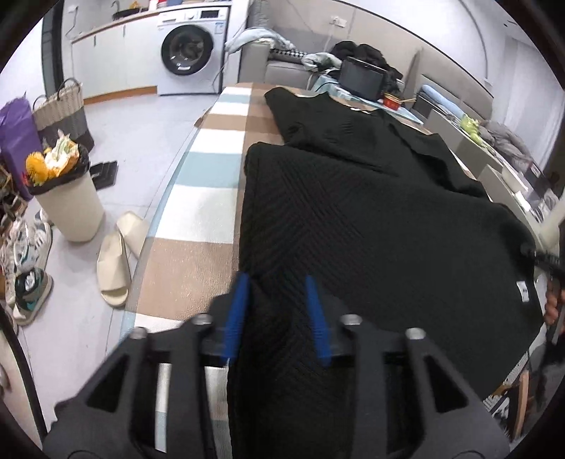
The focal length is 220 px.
Estimate the camera's range to the black knit garment at (371, 226). Measure in cm. It's roughly 18.3 cm from the lens.
need distance the tablet at (364, 78) to the point at (272, 238)
Measure in cm. Just about 138.6 cm.
Work out how far the washing machine at (191, 53) is from the camera's viewpoint. Measure in cm. I'd estimate 156.3 cm.
Would you say the checked table cloth at (208, 198) sits under 10 cm away from the camera? (Y/N) N
